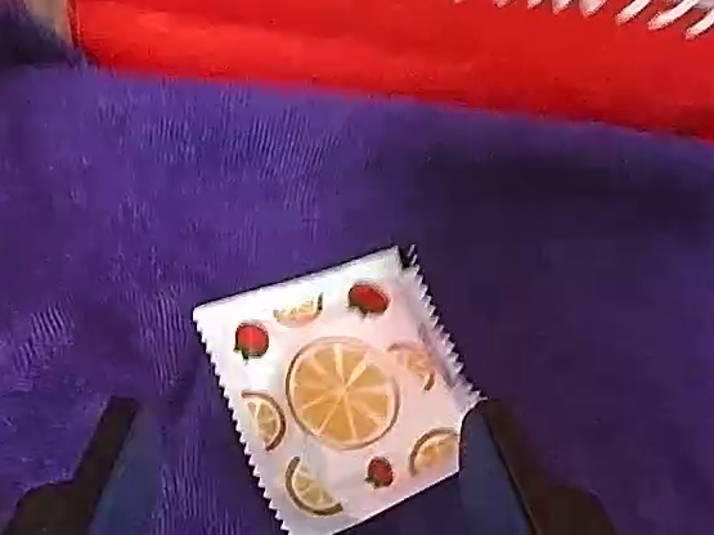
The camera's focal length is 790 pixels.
Q: What's the depth of the fruit-printed sachet @ (346, 390) in this frame? Reply in plain English.
A: 19.4cm, roughly.
Q: Can you estimate how wide the fruit-printed sachet @ (346, 390) actually is? Reply in plain English.
A: 6.1cm wide.
